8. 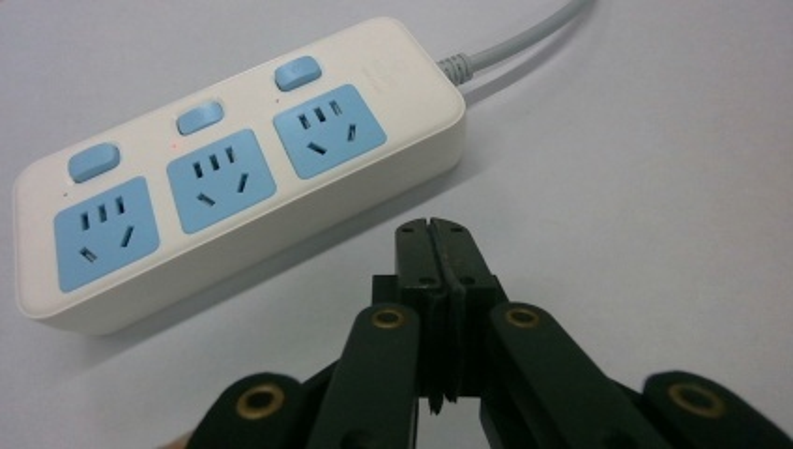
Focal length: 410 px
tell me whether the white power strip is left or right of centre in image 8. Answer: left
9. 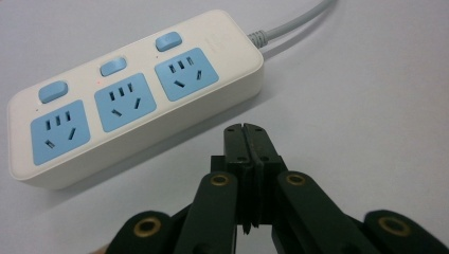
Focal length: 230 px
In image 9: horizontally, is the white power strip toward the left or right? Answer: left
